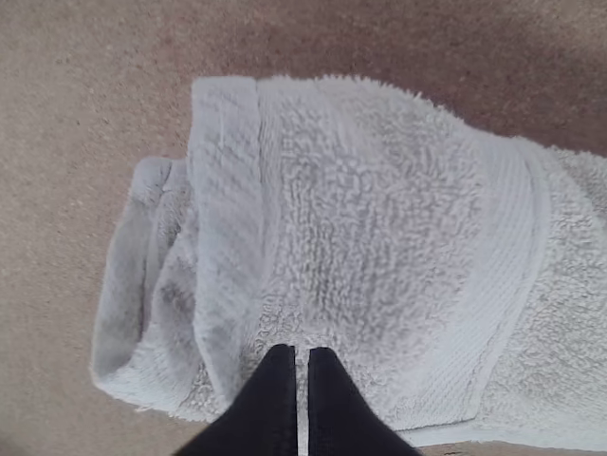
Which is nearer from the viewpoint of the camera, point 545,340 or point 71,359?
point 545,340

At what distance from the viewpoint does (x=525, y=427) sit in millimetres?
168

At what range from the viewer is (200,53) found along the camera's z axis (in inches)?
6.37

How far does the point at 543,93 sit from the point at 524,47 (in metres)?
0.017

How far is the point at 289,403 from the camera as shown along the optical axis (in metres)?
0.074

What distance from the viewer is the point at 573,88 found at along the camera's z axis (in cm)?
15.0

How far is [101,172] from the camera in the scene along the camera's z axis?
17.7 centimetres

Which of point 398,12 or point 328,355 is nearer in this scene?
point 328,355

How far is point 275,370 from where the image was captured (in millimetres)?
80

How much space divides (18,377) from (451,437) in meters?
0.196

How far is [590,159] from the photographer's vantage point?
0.150 metres

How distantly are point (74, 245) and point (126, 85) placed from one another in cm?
6.6

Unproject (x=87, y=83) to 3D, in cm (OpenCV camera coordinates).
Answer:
(-8.2, -5.8, 16.9)

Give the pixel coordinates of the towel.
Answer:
(379, 210)

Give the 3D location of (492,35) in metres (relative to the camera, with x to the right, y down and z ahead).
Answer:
(0.060, -0.067, 0.150)

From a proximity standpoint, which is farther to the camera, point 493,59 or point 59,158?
point 59,158

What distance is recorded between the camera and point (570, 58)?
0.148m

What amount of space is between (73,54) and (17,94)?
0.033m
